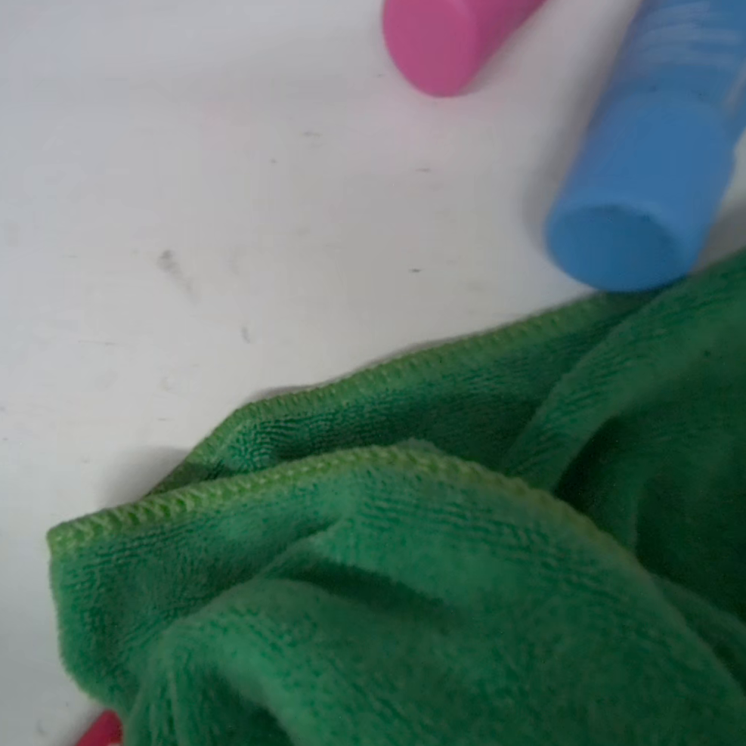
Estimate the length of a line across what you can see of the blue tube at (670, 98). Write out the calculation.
Real size ~ 2.7 cm
Edge pixels: (615, 71), (741, 133)
Apparent size = sqrt((741 - 615)**2 + (133 - 71)**2) = 140 px
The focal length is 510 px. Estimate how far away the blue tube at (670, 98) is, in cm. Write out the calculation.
Distance = focal length * real size / apparent size = 510 * 2.7 / 140 = 9.8 cm
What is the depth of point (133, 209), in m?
0.145
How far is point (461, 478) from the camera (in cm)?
8.0
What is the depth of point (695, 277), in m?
0.095
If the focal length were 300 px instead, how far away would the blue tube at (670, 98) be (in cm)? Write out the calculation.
Distance = focal length * real size / apparent size = 300 * 2.7 / 140 = 5.8 cm
